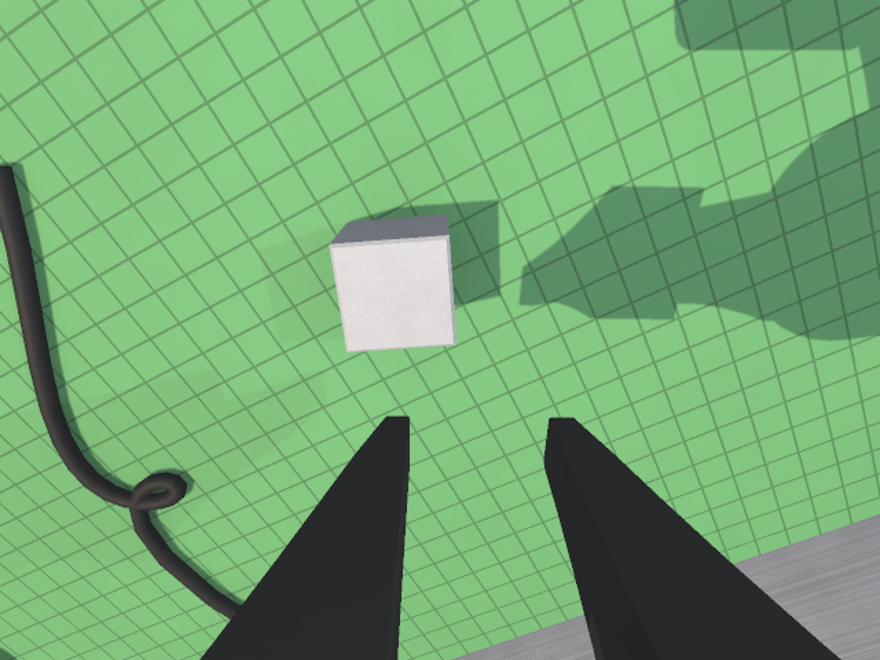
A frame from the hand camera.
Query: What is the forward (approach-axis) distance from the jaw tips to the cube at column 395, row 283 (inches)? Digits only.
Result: 1.6
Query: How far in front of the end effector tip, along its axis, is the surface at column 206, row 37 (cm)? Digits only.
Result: 7.4
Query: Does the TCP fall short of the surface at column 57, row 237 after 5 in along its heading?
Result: no
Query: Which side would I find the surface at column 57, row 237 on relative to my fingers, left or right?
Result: left
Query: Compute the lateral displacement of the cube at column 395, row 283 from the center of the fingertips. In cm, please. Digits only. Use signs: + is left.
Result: +2.0
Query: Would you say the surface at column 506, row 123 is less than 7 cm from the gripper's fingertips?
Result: no
